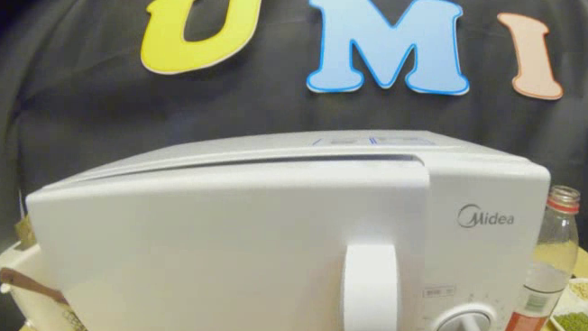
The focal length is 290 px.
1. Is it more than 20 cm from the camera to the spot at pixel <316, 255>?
no
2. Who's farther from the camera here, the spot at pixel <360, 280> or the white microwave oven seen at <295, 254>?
the white microwave oven seen at <295, 254>
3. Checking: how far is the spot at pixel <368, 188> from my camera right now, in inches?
approx. 5.1 in
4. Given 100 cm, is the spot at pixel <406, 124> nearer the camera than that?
yes
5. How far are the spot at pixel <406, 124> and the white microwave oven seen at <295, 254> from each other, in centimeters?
approx. 55.3 cm
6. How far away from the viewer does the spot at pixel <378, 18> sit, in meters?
approx. 0.579 m
